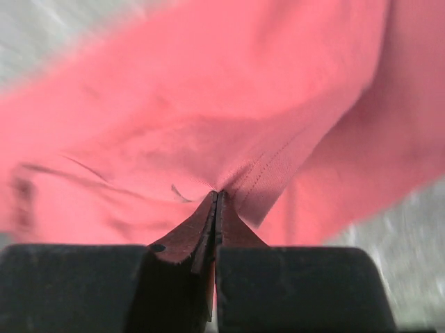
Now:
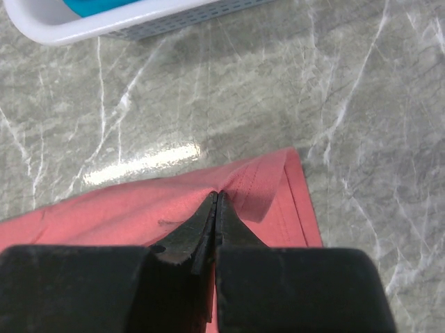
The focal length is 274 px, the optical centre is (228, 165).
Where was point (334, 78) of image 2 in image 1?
out of view
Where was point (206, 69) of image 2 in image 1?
out of view
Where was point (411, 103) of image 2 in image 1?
out of view
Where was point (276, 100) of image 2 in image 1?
out of view
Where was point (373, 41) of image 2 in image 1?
out of view
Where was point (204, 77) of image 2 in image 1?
out of view
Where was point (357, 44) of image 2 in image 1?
out of view
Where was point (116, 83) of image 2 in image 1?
out of view
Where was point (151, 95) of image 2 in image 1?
out of view
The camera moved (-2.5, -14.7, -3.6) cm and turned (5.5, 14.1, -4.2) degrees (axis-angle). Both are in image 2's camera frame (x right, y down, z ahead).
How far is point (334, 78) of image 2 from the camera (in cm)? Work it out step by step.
Same point in image 1: out of view, so can't triangulate
Estimated depth ≈ 25.9 cm
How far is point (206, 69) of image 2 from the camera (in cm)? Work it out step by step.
Same point in image 1: out of view, so can't triangulate
Estimated depth ≈ 27.7 cm
